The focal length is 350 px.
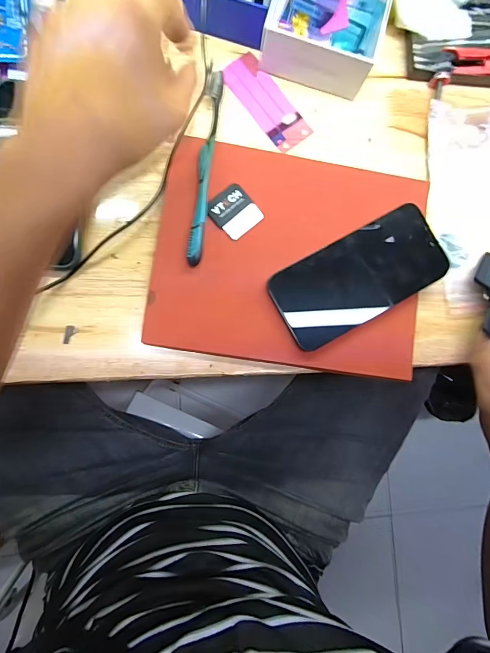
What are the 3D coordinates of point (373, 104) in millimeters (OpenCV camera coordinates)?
(128, -222, 350)

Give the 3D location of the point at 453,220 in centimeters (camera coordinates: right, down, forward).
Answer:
(20.6, -10.5, 34.7)

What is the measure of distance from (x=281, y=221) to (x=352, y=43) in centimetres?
20.4

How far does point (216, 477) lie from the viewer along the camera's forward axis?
1.496 feet

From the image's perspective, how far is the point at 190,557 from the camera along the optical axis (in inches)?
12.34

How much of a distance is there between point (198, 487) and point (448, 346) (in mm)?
315

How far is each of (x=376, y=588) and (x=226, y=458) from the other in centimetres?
82.0

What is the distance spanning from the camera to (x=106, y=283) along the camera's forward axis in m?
0.312

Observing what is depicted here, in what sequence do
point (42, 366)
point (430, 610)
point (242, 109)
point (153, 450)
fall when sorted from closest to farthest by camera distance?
point (42, 366) → point (242, 109) → point (153, 450) → point (430, 610)

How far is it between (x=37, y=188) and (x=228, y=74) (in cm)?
26.2

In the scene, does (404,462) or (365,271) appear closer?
(365,271)

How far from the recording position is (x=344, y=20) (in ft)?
1.090

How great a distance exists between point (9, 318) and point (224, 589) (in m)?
0.280

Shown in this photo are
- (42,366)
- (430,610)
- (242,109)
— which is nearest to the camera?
(42,366)

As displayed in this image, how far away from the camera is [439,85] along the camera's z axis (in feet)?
1.152

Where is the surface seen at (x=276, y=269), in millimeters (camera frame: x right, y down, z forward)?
(28, -51, 313)

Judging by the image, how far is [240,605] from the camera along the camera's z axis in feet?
0.875

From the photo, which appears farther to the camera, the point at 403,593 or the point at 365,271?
the point at 403,593

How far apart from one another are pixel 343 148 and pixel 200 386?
0.775 metres

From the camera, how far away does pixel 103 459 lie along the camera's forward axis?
1.465 feet

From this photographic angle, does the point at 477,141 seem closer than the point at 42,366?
No

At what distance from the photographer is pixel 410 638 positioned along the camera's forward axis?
2.911ft

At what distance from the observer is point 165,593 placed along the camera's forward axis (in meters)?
0.294
